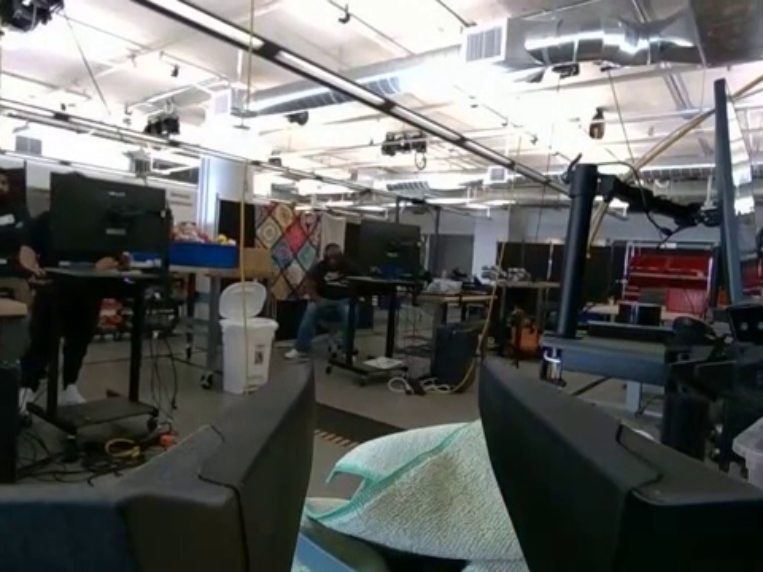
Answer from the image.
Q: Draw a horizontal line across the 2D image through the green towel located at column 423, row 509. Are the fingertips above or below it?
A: above
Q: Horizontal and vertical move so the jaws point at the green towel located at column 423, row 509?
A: 0.03m to the right / 0.16m down
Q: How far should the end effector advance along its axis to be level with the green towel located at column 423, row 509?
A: ~0.14m
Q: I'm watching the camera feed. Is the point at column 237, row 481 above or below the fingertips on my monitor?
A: below
